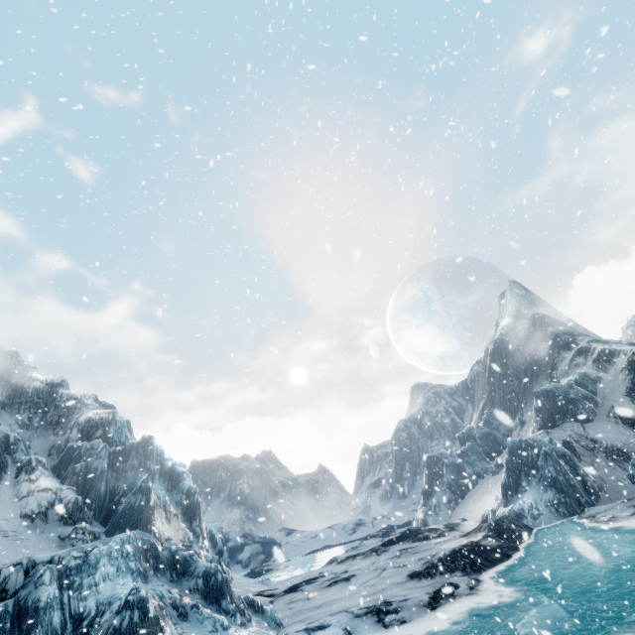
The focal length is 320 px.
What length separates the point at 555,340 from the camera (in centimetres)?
4581

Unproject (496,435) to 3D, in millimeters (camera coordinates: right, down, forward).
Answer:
(24519, 16097, 43469)

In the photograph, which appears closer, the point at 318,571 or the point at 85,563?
the point at 85,563

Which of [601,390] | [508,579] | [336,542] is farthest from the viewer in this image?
[336,542]

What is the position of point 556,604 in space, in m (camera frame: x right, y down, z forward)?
(8.00, 9.63, 10.64)

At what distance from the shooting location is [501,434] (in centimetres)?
4403

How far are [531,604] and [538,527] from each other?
1429cm

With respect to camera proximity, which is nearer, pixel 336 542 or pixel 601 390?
pixel 601 390

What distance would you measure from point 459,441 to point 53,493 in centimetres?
4652

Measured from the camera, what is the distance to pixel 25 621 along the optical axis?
10125mm

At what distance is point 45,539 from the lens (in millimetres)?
19547

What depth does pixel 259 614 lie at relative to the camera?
1452 centimetres

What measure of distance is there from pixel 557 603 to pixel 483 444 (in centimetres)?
3610

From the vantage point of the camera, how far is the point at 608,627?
8.48 m

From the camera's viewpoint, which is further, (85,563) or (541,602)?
(85,563)

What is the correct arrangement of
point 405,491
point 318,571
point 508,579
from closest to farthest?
1. point 508,579
2. point 318,571
3. point 405,491

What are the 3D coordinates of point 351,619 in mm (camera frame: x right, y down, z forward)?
(1377, 12155, 12773)

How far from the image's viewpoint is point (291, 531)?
61.1 metres

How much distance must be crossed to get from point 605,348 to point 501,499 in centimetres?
2382

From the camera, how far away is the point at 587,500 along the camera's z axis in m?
23.3

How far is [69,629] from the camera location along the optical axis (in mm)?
10531

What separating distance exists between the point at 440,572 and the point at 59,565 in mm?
16875

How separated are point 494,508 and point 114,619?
28099 mm
